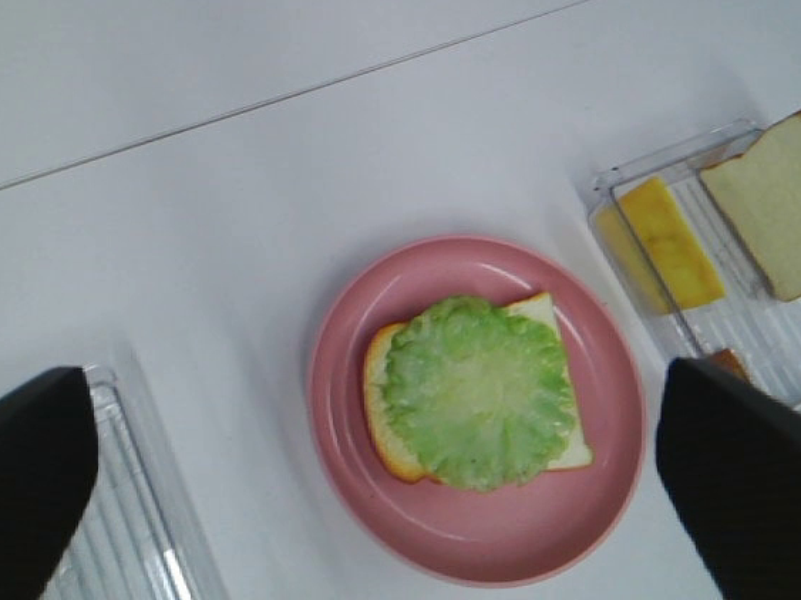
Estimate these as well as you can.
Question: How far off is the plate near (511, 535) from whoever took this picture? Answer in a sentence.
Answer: The plate near (511, 535) lies at roughly 42.3 cm from the camera.

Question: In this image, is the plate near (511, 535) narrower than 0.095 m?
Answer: no

